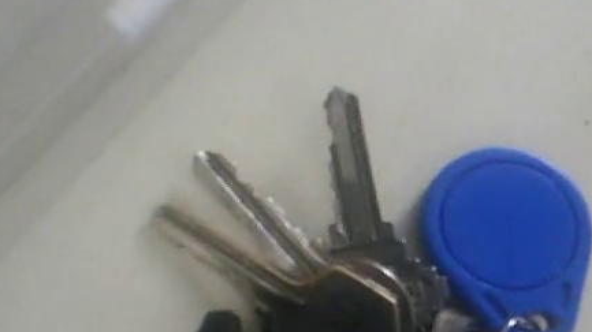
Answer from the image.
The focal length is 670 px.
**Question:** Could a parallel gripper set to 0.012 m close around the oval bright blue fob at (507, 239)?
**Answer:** no

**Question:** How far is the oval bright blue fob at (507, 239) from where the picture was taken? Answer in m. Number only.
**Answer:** 0.120

